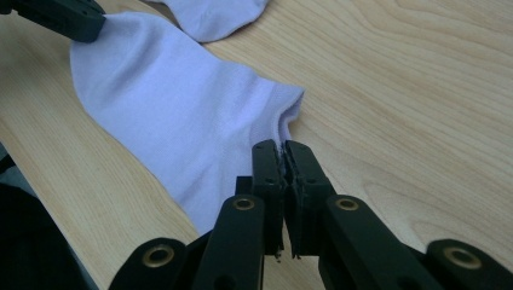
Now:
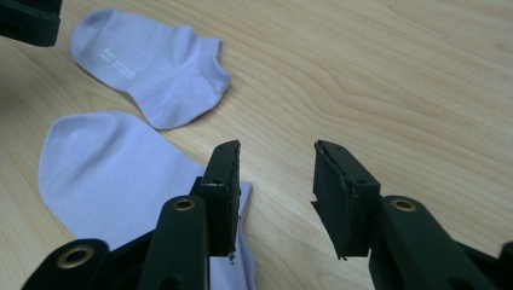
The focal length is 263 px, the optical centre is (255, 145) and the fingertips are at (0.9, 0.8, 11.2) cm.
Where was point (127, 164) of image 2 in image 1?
[165, 74]
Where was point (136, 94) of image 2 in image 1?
[172, 4]
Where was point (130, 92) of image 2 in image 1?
[165, 2]
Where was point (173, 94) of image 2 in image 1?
[212, 5]
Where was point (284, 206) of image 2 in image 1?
[330, 119]
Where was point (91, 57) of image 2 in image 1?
out of view
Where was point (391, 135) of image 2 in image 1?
[450, 52]
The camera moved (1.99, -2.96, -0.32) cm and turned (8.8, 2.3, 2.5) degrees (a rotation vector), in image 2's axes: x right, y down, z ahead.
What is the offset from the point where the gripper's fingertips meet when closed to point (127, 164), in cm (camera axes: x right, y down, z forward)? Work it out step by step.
In image 1: (165, 74)
Lens distortion: small
Without the rotation = (165, 74) rotated by (-8.8, -2.3, -2.5) degrees = (154, 119)
Parallax in y = 119 - 164 = -45 px
Pixels from centre = 119 - 145 = -26 px
Depth = (focal length * move down - pixels from centre * move ahead) / parallax = (263 * (-2.96) - (-26) * (-0.32)) / (-45) = (-778.48 - 8.32) / (-45) = -786.8 / (-45) = 17.5 cm
Right of the camera = (x - centre x) * depth / focal length = (127 - 255) * 17.5 / 263 = -8.5 cm
Down from the camera = (y - centre y) * depth / focal length = (164 - 145) * 17.5 / 263 = 1.3 cm
From the fingertips = (right, down, depth) - fingertips = (-8.5, 1.3, 17.5) - (0.9, 0.8, 11.2) = (-9.4, 0.5, 6.3) cm
Is that point where the fingertips would close? no
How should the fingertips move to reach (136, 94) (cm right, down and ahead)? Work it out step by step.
In image 1: (172, 4)
Lens distortion: small
Without the rotation = (172, 4) rotated by (-8.8, -2.3, -2.5) degrees = (161, 55)
Parallax in y = 55 - 94 = -39 px
Pixels from centre = 55 - 145 = -90 px
Depth = (focal length * move down - pixels from centre * move ahead) / parallax = (263 * (-2.96) - (-90) * (-0.32)) / (-39) = (-778.48 - 28.8) / (-39) = -807.28 / (-39) = 20.7 cm
Right of the camera = (x - centre x) * depth / focal length = (136 - 255) * 20.7 / 263 = -9.4 cm
Down from the camera = (y - centre y) * depth / focal length = (94 - 145) * 20.7 / 263 = -4.0 cm
From the fingertips = (right, down, depth) - fingertips = (-9.4, -4.0, 20.7) - (0.9, 0.8, 11.2) = (-10.3, -4.8, 9.5) cm
Is that point where the fingertips would close? no
